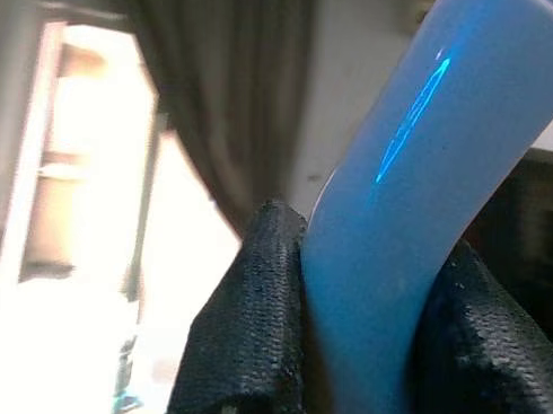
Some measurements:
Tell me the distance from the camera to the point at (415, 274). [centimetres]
6.8 centimetres

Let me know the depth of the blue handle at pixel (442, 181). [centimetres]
6.5 centimetres

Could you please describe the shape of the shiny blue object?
It is long, rounded and slightly curved, like a tube.

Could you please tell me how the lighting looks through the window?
Very bright and overexposed.

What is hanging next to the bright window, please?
A dark curtain.

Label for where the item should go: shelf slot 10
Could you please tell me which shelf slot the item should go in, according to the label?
The item should go in shelf slot 10.

